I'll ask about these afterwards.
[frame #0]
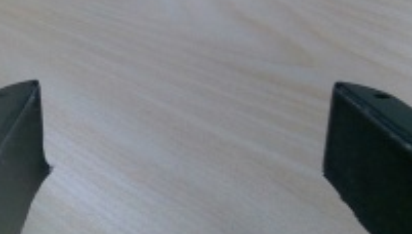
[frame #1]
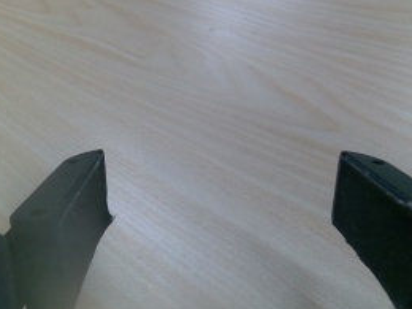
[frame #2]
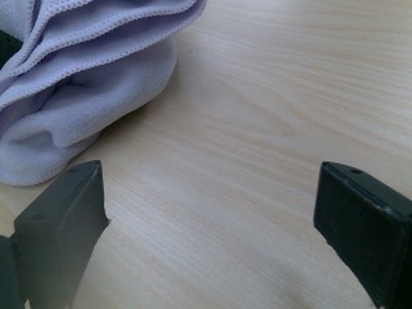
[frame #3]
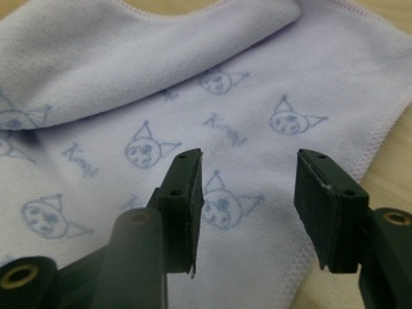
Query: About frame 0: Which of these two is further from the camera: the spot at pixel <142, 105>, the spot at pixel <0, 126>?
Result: the spot at pixel <142, 105>
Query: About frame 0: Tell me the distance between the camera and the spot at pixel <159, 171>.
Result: roughly 165 mm
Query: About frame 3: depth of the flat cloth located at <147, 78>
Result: roughly 176 mm
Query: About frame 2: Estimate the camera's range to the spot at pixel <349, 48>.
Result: roughly 229 mm
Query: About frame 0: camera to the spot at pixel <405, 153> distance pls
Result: roughly 80 mm
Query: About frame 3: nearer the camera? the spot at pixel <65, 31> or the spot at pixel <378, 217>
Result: the spot at pixel <378, 217>
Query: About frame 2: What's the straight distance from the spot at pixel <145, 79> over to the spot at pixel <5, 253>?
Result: roughly 137 mm
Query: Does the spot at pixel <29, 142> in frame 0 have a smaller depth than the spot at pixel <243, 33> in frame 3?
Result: yes
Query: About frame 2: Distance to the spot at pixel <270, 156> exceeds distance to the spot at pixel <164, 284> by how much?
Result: roughly 38 mm
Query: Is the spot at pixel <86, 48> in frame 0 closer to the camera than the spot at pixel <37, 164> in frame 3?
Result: no
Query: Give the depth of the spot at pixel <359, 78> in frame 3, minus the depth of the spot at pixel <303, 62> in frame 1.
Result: -50 mm
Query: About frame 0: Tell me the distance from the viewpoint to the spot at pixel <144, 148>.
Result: roughly 170 mm
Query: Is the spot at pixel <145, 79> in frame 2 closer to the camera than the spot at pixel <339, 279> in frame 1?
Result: no
